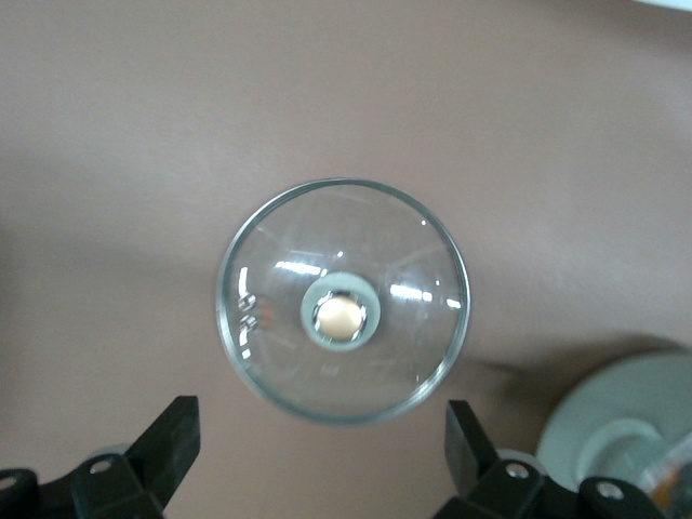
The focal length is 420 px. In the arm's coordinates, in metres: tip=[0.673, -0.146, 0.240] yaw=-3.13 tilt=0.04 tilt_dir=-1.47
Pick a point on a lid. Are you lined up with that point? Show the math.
Lid: pixel (343, 300)
Spot straight below the gripper: (338, 323)
Error right in the picture ~ 0.004 m
Error up in the picture ~ 0.020 m
Picture right, in the arm's axes = (cos(yaw), sin(yaw)) = (cos(-3.13), sin(-3.13)) = (-1.000, -0.012)
Picture up, in the arm's axes = (-sin(yaw), cos(yaw)) = (0.012, -1.000)
Move = error right * picture right + error up * picture up = 0.004 * (-1.000, -0.012) + 0.020 * (0.012, -1.000) = (-0.004, -0.020) m
New position = tip + move = (0.673, -0.146) + (-0.004, -0.020) = (0.669, -0.166) m
Distance to move = sqrt((-0.004)**2 + (-0.020)**2) = 0.02040 m
Lined up (within 0.02 m)? 0.02040 >= 0.02, so no
